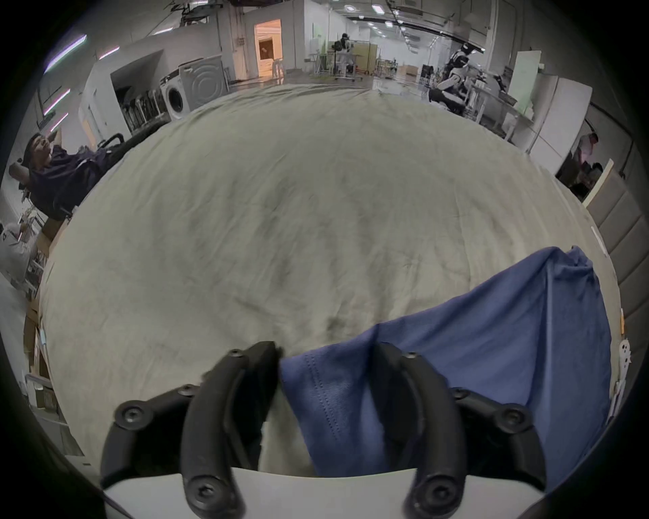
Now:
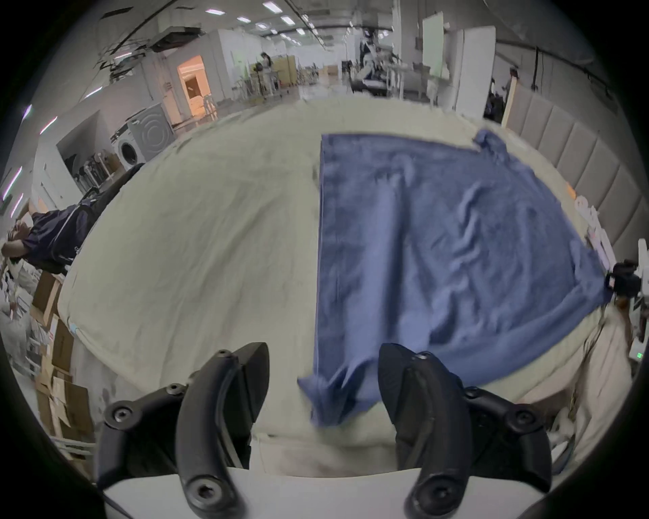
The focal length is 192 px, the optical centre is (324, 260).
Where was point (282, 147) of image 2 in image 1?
[293, 171]
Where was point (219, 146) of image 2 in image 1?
[226, 134]
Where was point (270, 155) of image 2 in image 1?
[266, 188]
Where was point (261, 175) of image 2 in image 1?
[226, 243]
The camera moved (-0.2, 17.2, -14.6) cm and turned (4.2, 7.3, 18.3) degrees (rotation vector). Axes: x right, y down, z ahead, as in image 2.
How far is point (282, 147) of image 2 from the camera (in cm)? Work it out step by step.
In image 1: (293, 171)
Lens distortion: too large to triangulate
Depth ≈ 35.9 cm
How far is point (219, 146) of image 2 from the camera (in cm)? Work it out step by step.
In image 1: (226, 134)
Lens distortion: too large to triangulate
Depth ≈ 42.9 cm
